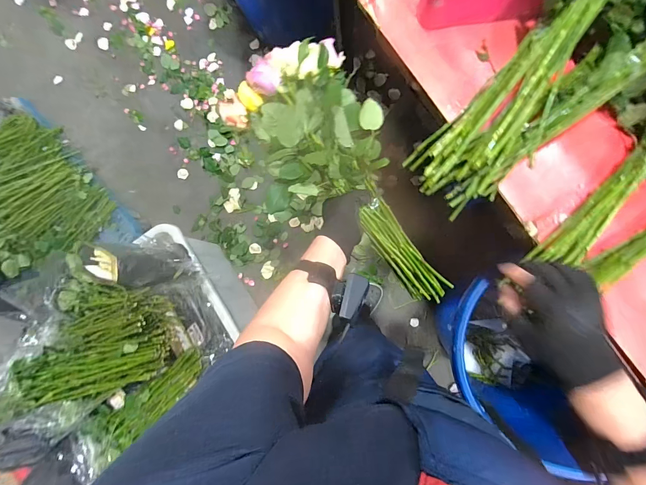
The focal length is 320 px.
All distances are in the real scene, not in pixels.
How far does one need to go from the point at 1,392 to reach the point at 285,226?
95.1 centimetres

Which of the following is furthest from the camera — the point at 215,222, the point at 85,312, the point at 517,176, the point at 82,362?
the point at 215,222

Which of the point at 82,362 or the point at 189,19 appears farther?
the point at 189,19

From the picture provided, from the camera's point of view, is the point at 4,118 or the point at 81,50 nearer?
the point at 4,118

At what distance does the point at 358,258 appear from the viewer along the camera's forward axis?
129.2 cm

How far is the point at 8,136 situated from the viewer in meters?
1.330

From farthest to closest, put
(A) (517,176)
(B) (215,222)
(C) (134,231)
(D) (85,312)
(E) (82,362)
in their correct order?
(B) (215,222) > (C) (134,231) > (D) (85,312) > (E) (82,362) > (A) (517,176)

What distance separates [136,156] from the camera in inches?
58.90

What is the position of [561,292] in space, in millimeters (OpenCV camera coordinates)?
(247, 52, 328)

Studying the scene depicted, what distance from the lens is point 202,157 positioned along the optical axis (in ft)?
4.764

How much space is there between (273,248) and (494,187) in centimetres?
99.9

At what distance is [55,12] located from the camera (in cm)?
165.5

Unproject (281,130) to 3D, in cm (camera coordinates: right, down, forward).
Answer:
(-6.0, -16.0, 45.3)

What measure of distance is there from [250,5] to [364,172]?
1.207 metres

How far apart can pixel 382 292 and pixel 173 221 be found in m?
0.964

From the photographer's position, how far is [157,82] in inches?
61.00

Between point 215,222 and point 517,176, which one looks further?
point 215,222

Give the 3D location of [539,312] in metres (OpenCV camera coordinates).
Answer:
(0.232, 0.075, 0.340)

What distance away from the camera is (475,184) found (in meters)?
0.472

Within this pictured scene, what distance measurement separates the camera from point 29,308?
33.85 inches

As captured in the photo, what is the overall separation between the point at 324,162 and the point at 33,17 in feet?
7.199

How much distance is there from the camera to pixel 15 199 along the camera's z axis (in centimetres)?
117.4

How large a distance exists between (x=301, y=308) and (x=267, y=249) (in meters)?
1.019
